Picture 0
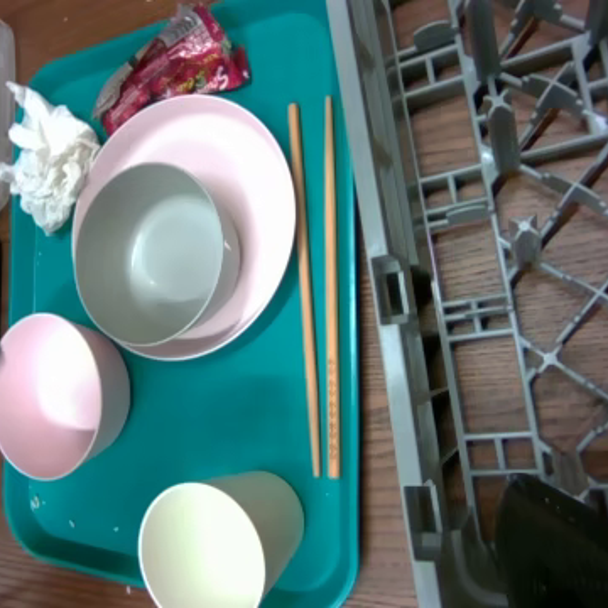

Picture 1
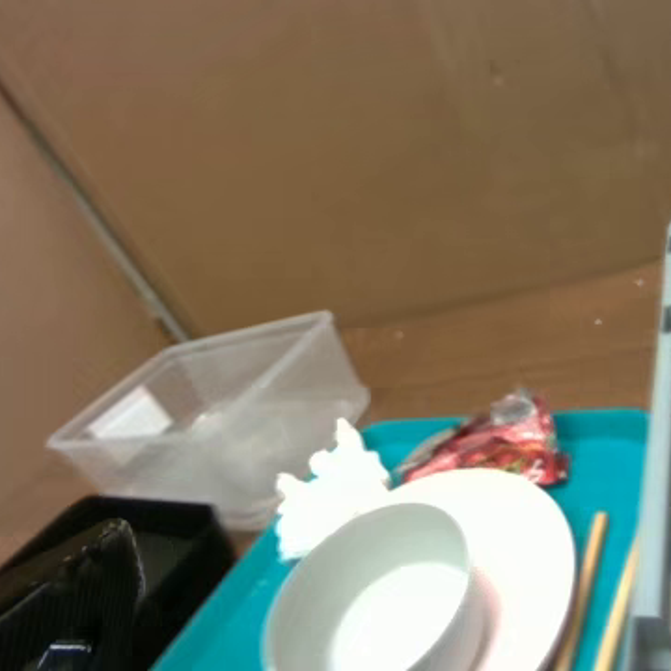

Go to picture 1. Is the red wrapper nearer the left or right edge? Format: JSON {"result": "right"}
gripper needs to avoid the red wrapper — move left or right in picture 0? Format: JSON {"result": "right"}
